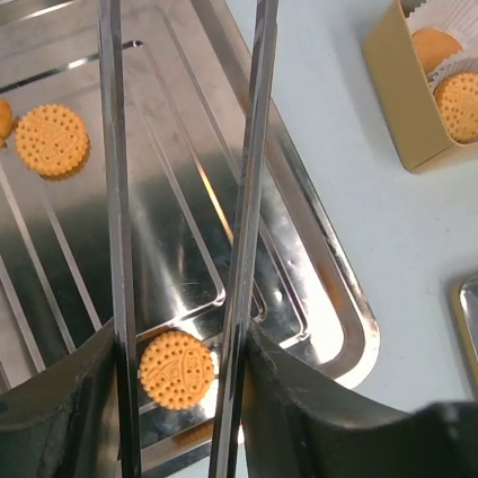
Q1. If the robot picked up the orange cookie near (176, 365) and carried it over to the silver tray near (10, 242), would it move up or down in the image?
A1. up

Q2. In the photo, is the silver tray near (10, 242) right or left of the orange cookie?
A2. left

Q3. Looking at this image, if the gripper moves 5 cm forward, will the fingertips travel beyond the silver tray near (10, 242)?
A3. no

